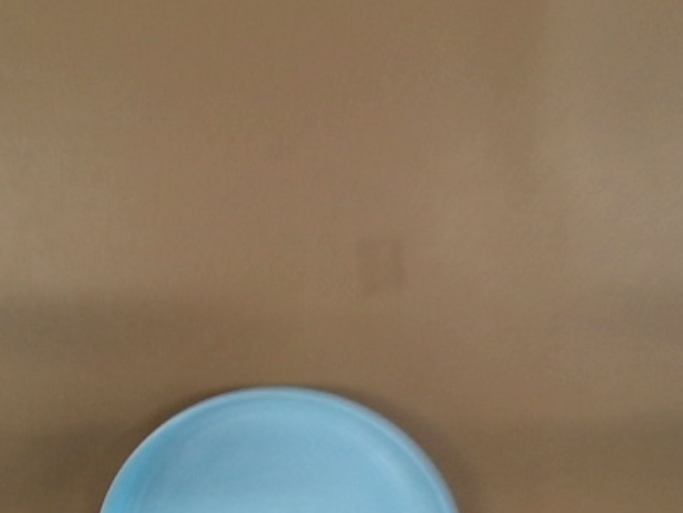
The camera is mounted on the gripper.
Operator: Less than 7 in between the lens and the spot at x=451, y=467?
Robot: No.
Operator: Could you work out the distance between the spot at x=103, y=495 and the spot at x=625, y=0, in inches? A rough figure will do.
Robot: 15 in.
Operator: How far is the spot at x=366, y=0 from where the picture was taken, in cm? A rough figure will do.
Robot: 36 cm.
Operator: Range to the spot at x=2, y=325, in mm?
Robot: 355 mm.
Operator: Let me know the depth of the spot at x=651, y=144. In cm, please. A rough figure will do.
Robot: 36 cm.
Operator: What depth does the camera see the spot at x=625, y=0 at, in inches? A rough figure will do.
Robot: 14 in.
